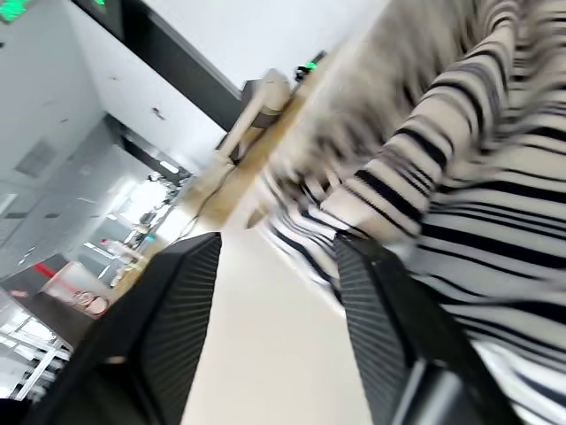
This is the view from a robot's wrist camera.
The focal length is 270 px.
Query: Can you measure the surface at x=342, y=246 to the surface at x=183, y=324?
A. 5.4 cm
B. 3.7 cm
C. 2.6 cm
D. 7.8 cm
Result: A. 5.4 cm
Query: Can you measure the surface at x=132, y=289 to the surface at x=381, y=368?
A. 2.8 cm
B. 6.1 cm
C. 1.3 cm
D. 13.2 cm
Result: B. 6.1 cm
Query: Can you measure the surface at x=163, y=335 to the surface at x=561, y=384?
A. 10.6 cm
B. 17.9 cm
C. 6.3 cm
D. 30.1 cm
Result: A. 10.6 cm
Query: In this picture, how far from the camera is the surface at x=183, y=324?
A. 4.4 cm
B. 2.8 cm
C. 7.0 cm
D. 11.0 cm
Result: C. 7.0 cm
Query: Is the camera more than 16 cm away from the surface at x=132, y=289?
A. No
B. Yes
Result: A. No
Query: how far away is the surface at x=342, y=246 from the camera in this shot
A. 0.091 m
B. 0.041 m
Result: A. 0.091 m
